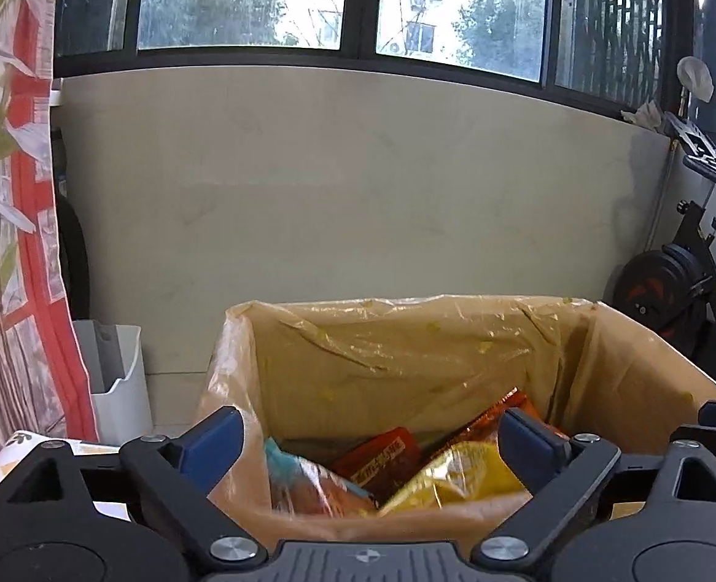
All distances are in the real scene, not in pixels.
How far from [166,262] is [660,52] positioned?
2230 mm

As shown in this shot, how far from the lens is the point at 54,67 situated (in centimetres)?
108.0

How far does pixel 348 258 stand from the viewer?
1449mm

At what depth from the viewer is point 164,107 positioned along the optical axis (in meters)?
1.15

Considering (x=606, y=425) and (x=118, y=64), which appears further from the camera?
(x=118, y=64)

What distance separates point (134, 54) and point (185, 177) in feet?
1.49

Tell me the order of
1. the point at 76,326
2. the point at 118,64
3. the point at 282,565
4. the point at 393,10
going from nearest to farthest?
the point at 282,565 → the point at 76,326 → the point at 118,64 → the point at 393,10

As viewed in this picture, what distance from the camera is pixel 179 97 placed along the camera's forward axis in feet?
3.77

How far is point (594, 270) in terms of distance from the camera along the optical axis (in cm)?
168.8

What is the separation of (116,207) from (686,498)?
4.623ft

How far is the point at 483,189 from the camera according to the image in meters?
1.47

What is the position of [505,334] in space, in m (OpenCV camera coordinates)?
(0.118, 0.035, 0.356)

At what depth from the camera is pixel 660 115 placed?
1509mm

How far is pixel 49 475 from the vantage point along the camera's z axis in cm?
7.7

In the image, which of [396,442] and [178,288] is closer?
[396,442]

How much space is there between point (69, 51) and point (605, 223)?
204.9 centimetres

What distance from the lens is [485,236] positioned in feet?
5.03

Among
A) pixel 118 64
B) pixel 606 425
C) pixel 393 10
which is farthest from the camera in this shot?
pixel 393 10

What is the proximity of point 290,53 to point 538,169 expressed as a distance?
91.7 centimetres

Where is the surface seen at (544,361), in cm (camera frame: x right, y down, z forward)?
(15.9, 6.0, 36.6)

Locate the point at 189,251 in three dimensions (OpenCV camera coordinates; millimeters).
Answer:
(-506, -121, 1313)

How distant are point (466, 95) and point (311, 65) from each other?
0.49 meters
